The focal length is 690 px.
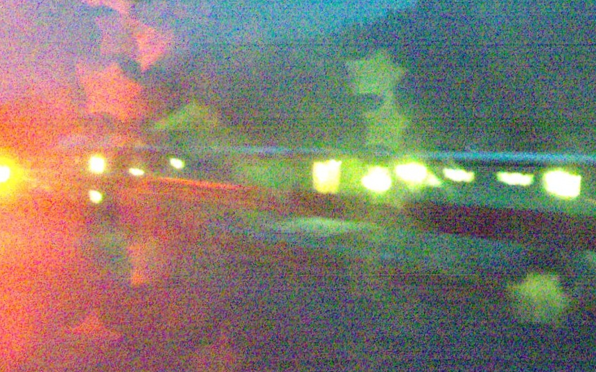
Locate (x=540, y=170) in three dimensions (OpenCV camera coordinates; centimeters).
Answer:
(1225, -69, 3356)

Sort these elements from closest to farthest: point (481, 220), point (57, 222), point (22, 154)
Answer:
1. point (22, 154)
2. point (57, 222)
3. point (481, 220)

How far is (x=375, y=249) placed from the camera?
44.6 m

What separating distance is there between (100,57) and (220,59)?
0.74 m

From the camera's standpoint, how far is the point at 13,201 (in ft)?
33.3

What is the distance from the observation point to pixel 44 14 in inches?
149

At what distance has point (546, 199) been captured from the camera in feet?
111

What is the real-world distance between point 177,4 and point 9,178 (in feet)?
25.2

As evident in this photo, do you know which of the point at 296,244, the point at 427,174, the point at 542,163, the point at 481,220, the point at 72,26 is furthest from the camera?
the point at 427,174

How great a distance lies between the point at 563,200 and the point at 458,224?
7091 mm

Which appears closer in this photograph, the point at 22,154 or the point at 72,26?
the point at 72,26

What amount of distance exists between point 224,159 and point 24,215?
36351mm

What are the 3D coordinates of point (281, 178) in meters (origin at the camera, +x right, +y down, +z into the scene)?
(-0.98, -0.56, 48.40)

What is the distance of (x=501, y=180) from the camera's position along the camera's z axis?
36196 millimetres

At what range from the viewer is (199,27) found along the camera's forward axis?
135 inches

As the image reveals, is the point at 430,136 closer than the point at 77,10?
No

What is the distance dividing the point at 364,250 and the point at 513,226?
12.3 metres

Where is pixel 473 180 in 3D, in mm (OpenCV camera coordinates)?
(9819, -232, 37810)

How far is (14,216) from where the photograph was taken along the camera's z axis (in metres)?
10.2

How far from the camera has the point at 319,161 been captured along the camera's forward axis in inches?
1944

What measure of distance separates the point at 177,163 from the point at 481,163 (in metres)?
24.6

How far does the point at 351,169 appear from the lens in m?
51.9

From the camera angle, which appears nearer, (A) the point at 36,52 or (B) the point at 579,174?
(A) the point at 36,52
